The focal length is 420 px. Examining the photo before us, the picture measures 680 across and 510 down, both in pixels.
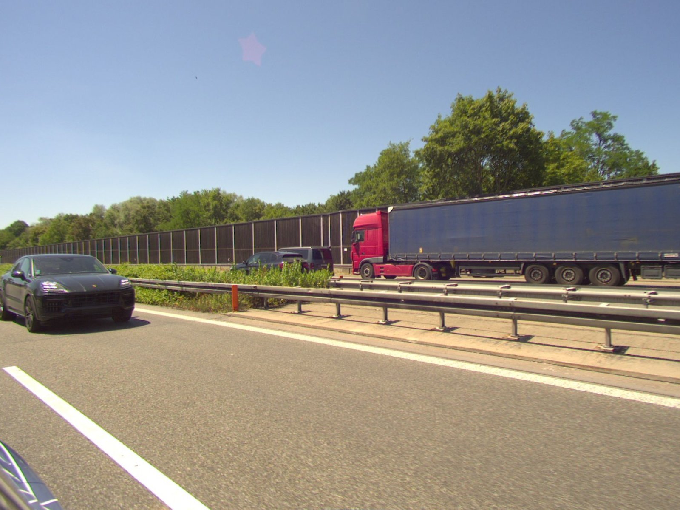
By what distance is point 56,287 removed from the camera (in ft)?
37.8

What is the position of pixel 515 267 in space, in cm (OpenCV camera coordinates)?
(811, 56, 1941)

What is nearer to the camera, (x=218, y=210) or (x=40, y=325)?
(x=40, y=325)

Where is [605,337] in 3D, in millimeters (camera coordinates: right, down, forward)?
(4178, 1265, 6569)

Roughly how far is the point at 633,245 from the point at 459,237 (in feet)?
23.7

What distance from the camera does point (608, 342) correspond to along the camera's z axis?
6.27 metres

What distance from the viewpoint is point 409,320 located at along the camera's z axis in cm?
889

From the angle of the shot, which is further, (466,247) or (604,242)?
(466,247)

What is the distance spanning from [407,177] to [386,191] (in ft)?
7.12

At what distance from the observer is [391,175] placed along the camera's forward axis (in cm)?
3619

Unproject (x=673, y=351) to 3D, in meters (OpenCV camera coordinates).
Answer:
(4.43, 1.24, 5.52)

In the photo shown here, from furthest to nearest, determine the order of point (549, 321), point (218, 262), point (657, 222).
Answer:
point (218, 262) > point (657, 222) > point (549, 321)

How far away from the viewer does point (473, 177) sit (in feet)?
121

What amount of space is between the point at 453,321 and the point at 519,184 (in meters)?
24.3

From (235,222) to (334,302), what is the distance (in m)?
67.1

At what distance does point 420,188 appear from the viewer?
36.6 m

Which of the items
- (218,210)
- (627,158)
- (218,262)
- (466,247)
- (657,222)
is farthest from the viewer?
(218,210)

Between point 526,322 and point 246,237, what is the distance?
145 feet

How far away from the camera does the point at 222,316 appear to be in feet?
38.0

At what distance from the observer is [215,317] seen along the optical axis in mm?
11786

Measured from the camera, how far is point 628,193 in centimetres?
1594

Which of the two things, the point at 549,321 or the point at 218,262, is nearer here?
the point at 549,321

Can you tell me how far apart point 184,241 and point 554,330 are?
57.0m
